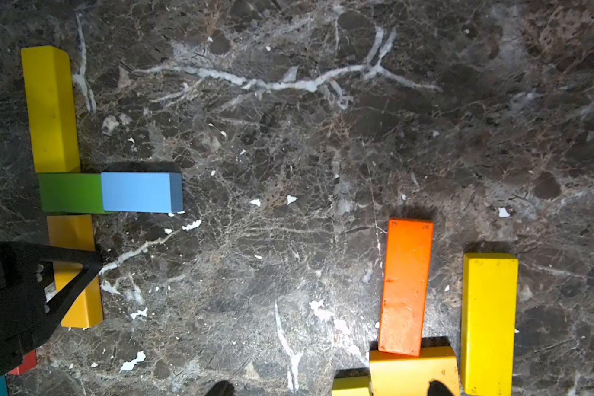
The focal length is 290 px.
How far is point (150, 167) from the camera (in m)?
0.237
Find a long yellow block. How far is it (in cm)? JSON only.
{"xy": [401, 374], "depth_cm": 20.7}
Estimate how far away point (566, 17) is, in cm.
17.9
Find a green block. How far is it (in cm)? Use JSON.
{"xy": [69, 192], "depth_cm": 23.5}
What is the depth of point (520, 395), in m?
0.210
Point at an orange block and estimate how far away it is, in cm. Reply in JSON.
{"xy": [404, 285], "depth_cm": 20.0}
